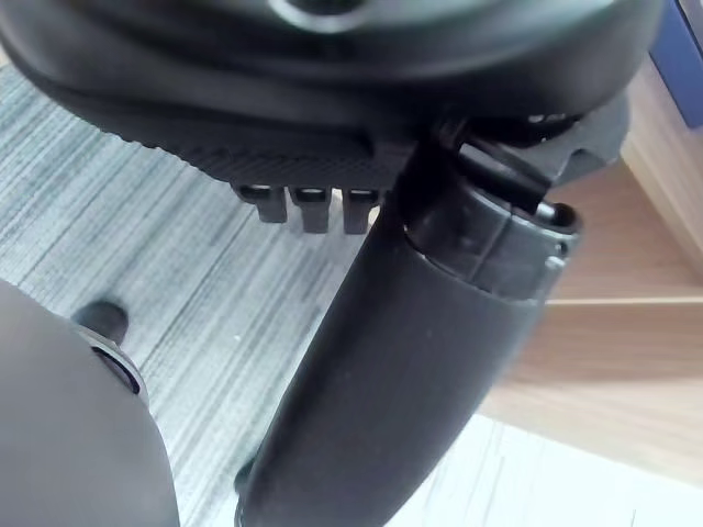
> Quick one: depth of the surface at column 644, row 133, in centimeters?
33.9 centimeters
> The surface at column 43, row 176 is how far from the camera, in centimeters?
46.6 centimeters
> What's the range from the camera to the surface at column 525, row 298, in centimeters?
5.3 centimeters
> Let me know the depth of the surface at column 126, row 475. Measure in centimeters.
13.2 centimeters
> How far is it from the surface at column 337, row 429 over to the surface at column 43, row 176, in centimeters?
63.1 centimeters
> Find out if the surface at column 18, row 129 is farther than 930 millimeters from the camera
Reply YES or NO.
NO
